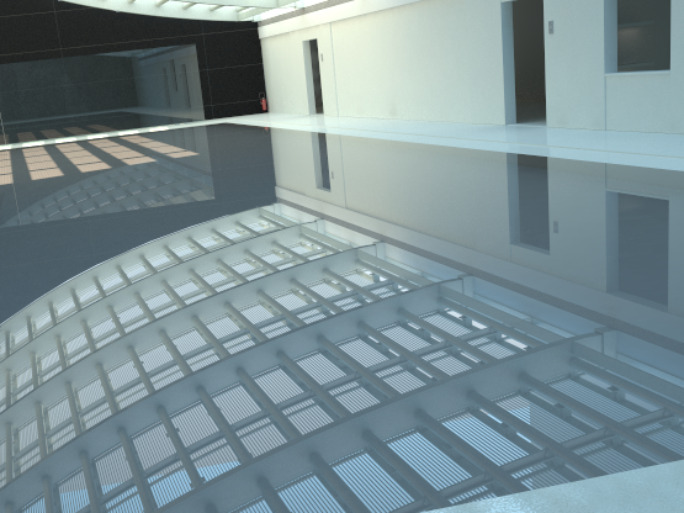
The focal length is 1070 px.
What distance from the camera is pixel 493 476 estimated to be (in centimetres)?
411

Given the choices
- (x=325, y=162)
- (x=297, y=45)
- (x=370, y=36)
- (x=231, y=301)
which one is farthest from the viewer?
(x=297, y=45)

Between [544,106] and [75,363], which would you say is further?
[544,106]

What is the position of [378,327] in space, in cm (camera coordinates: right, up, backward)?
(23, -44, -668)

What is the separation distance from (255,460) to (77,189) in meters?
14.7

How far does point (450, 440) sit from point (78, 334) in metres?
3.57

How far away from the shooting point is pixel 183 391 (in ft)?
18.6

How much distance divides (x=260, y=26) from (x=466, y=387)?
36.8 meters

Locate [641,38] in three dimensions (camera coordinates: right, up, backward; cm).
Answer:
(526, 374, -2020)

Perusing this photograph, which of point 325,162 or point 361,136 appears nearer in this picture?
point 325,162

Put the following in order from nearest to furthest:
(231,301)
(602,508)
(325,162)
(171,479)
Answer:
(602,508) → (171,479) → (231,301) → (325,162)

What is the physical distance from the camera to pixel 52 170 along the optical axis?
23657mm

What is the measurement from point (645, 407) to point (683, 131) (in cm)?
1246

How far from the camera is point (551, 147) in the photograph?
1678cm

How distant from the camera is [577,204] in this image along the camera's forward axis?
36.0ft

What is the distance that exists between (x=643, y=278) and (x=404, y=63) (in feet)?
67.1

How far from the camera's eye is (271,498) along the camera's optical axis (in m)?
4.07

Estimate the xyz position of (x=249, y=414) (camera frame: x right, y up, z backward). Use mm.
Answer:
(-448, -765, -5158)

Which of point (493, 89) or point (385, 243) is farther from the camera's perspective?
point (493, 89)

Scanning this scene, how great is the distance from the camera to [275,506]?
400 centimetres

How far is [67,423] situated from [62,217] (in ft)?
31.5

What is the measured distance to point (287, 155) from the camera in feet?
68.3

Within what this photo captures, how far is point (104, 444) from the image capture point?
16.1 feet
